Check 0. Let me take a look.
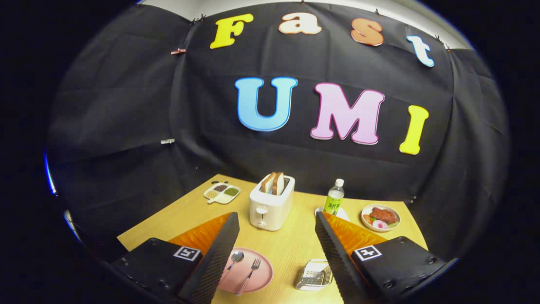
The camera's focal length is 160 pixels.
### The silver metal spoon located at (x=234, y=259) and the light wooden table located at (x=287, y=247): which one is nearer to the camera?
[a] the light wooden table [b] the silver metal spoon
b

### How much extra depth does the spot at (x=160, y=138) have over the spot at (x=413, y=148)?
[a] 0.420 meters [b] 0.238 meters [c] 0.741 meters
b

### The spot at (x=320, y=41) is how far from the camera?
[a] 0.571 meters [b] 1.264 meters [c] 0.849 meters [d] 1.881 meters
a

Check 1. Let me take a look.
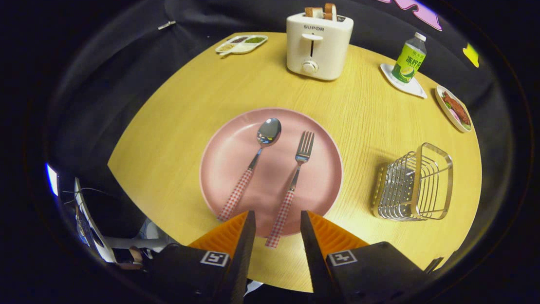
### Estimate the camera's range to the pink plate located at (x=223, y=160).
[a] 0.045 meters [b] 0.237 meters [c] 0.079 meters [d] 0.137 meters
b

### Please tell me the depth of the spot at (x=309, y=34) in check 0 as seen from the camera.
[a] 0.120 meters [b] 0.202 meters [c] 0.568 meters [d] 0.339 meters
c

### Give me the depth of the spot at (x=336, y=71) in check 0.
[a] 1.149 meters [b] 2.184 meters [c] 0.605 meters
c

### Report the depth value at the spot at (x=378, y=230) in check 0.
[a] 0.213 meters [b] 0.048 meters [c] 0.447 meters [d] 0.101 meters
c

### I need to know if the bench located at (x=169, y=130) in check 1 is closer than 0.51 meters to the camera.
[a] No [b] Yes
b

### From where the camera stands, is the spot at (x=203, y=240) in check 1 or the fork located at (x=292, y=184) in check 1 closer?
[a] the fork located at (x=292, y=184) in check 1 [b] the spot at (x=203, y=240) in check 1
b

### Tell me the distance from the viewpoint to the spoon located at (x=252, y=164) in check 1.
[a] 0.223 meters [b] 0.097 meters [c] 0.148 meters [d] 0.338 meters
a

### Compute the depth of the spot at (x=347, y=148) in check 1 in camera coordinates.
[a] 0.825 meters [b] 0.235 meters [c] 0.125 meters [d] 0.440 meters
b

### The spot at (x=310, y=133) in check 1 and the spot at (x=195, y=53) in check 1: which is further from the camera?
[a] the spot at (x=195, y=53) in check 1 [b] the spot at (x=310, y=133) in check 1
a

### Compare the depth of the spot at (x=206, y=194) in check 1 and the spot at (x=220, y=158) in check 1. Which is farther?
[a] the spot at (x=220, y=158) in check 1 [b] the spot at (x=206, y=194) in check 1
a

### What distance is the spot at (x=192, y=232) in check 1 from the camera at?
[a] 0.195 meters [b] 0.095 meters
a

